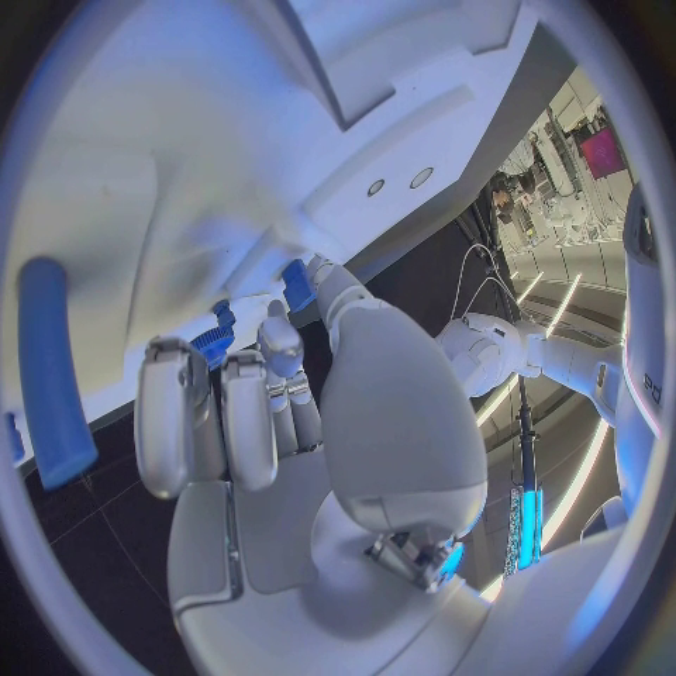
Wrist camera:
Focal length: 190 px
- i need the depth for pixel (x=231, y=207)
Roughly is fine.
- 7cm
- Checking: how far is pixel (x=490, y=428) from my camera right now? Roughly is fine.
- 225cm
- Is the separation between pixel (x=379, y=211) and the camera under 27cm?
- Yes
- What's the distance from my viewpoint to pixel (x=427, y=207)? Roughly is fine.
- 23cm
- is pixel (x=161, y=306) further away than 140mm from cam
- No
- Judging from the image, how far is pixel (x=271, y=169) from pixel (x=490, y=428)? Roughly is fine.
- 357cm
